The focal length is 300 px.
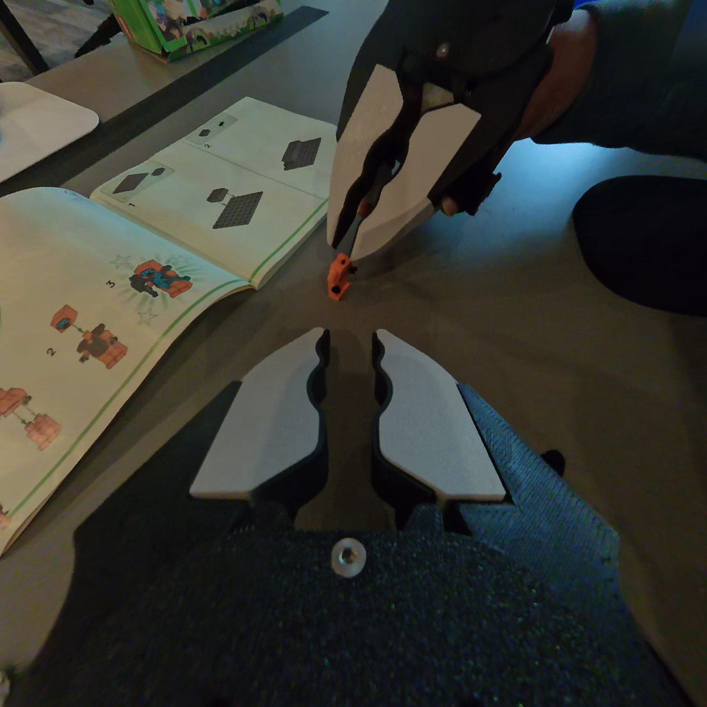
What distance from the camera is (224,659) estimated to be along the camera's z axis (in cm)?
3.9

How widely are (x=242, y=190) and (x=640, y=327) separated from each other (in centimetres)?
31.6

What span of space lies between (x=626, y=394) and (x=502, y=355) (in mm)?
74

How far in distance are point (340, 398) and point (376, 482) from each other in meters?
0.102

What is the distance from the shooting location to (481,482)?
0.216 feet

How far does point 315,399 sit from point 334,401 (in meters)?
0.073

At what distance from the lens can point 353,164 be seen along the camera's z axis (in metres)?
0.168

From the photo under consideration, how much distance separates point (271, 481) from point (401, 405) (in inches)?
1.59

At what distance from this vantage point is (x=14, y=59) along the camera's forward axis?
1.849 metres

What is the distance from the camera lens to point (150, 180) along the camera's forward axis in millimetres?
255

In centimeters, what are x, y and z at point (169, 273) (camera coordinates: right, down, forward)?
(-11.5, -5.0, 18.5)

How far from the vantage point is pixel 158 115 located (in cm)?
31.0

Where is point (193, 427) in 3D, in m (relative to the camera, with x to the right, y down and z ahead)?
(-0.042, 0.019, 0.077)

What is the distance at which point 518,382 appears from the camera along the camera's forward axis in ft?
0.593

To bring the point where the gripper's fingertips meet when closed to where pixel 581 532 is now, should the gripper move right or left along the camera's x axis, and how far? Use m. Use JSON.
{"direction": "right", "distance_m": 0.045}

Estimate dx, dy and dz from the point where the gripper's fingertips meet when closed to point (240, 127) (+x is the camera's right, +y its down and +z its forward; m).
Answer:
(-0.111, -0.217, 0.153)

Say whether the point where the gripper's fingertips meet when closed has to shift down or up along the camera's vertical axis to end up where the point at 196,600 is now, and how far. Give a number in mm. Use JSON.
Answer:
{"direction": "down", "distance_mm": 46}

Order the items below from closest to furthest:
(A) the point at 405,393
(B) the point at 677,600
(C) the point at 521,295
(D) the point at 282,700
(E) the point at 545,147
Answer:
(D) the point at 282,700, (A) the point at 405,393, (B) the point at 677,600, (C) the point at 521,295, (E) the point at 545,147

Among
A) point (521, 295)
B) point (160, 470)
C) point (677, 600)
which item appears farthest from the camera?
point (521, 295)

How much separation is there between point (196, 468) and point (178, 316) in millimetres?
132

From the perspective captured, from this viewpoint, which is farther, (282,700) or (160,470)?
(160,470)

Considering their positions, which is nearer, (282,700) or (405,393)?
(282,700)

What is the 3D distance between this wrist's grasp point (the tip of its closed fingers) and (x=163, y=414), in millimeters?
120

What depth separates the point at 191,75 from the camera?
348mm

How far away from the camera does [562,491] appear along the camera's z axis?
64mm

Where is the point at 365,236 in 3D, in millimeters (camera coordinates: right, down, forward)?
(7, -68, 172)
